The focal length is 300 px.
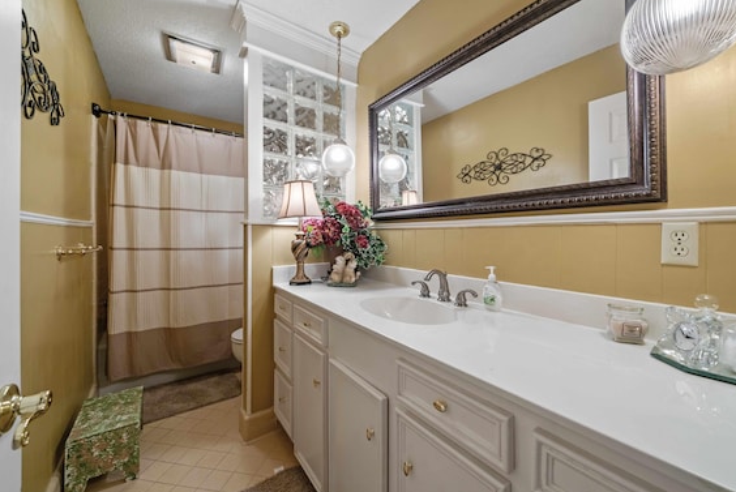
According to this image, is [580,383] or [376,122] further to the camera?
[376,122]

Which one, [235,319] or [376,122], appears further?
[235,319]

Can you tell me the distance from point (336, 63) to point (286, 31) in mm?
337

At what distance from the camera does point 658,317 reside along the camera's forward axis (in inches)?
30.7

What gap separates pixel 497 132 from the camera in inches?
45.1

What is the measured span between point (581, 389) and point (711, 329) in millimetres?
401

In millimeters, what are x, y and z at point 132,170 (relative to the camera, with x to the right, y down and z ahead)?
(-1673, -543, 2141)

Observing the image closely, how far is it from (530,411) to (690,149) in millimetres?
786

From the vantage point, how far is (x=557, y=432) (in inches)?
19.2

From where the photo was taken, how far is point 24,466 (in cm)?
102

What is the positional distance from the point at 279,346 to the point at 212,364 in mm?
1297

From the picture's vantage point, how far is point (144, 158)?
2184 millimetres

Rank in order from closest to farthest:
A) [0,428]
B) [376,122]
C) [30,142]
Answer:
[0,428] → [30,142] → [376,122]

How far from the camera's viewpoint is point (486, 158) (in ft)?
3.91

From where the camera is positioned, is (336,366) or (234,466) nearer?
(336,366)

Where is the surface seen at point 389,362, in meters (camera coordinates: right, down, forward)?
(0.06, 0.32, 0.84)

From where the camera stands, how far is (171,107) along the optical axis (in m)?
2.77

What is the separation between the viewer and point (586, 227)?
3.03 feet

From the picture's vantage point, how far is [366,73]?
190 cm

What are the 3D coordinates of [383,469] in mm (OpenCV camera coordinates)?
(43, 627, 861)

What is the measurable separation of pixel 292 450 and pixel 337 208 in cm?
131

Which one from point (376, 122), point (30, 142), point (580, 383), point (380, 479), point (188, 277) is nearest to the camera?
point (580, 383)

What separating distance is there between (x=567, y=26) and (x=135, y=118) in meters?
2.71
